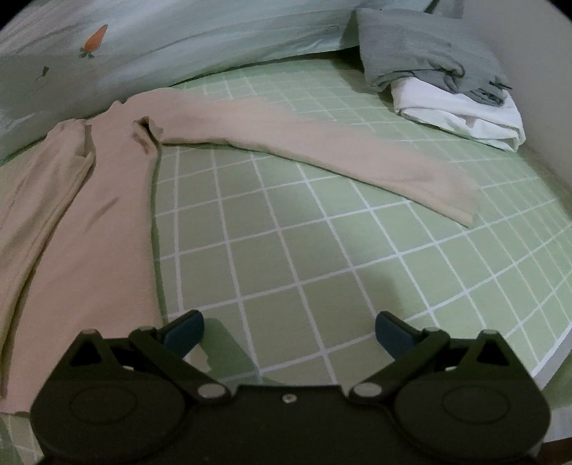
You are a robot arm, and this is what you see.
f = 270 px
how far apart the point at (349, 173) and the point at (359, 223)
(Unit: centimetres)
=> 5.6 cm
Report the point-to-point distance between the point at (174, 185) and the point at (473, 245). (Unit: centimetres)
=> 27.4 cm
depth of the point at (464, 176)
(Unit: centimetres)
=> 24.4 cm
What depth would a depth sensor at the camera report for the point at (349, 173) (centimetres)?
=> 22.9 cm
What's the camera depth reading for the point at (343, 90) (centimetres)?
=> 36.9 cm
Is the point at (473, 245) less than 30 cm out from the lens?
=> Yes
Estimate, in the real 3D scene, the distance from the point at (193, 79) to the point at (464, 176). (Unit: centimetres)
=> 49.4 cm
Find the distance between the point at (359, 223) and the camera. (Unit: centimetres)
=> 20.0 cm
